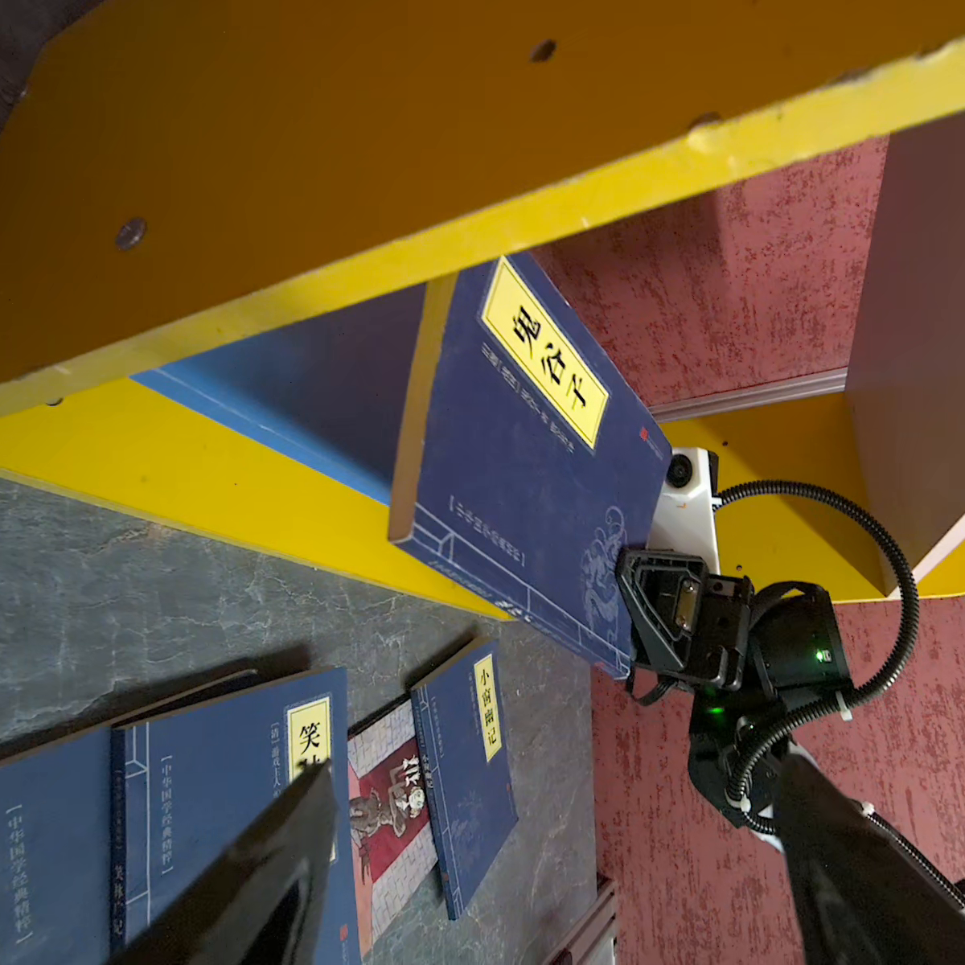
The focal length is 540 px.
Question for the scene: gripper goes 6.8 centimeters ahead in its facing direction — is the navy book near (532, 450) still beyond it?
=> Yes.
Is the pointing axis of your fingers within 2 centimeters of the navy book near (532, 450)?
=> Yes.
